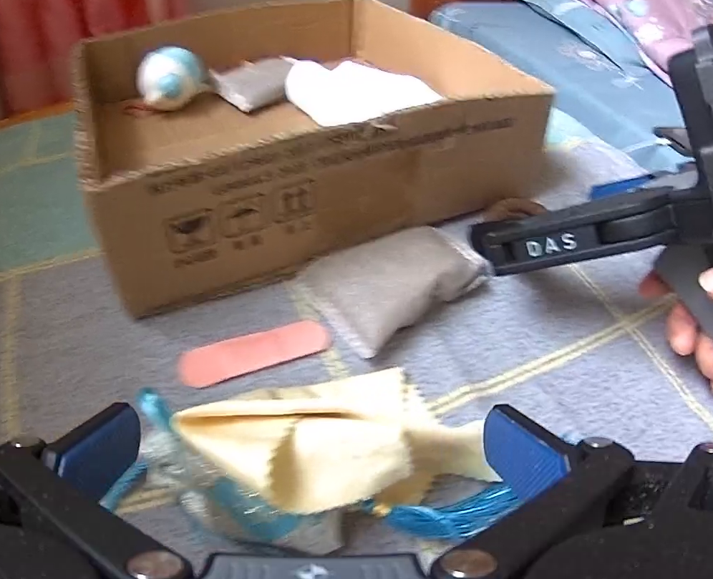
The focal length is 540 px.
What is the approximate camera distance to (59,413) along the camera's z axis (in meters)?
0.197

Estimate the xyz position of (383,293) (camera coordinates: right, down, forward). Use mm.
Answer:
(12, 2, 236)

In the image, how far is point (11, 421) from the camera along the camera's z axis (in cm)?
19.0

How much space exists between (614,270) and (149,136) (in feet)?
1.018

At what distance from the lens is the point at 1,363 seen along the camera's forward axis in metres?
0.211

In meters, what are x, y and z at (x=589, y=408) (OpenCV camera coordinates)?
(0.105, 0.053, 0.219)

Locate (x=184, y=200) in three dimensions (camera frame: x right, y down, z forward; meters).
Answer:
(-0.069, -0.036, 0.206)

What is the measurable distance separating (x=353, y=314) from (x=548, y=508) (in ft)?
0.541

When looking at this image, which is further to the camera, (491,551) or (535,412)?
(535,412)

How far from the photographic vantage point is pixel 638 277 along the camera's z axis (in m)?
0.285

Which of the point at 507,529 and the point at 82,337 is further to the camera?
the point at 82,337

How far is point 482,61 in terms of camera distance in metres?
0.317

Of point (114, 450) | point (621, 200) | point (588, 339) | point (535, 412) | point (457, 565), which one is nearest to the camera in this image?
point (457, 565)

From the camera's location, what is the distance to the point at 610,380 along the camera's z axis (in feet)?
0.757

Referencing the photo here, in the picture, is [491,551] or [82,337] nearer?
[491,551]

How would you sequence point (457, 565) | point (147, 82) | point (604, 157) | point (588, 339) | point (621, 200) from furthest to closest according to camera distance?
point (604, 157) > point (147, 82) > point (588, 339) > point (621, 200) > point (457, 565)

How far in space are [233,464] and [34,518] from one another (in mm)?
80

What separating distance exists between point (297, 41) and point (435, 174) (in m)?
0.241

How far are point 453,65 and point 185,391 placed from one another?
0.909 ft

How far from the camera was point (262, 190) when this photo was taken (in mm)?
223

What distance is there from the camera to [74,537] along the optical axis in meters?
0.062

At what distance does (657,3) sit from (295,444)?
1.202 m

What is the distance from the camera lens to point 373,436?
15.8 centimetres
